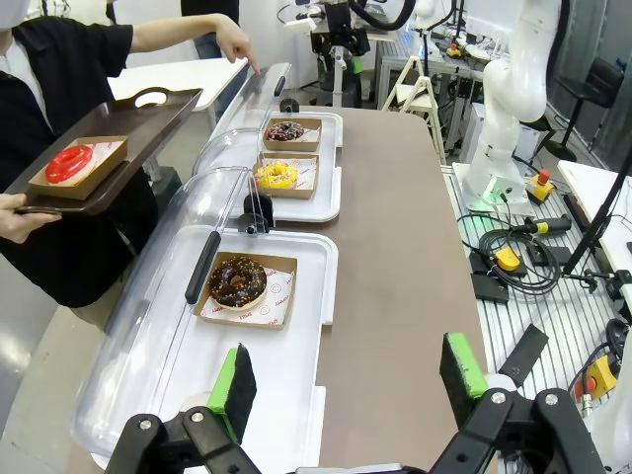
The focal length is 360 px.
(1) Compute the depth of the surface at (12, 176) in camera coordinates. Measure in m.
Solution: 0.391 metres.
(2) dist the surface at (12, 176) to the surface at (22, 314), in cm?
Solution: 153.0 centimetres.
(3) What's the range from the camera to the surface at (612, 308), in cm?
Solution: 74.3 centimetres.
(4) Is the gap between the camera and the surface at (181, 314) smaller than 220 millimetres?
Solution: No.
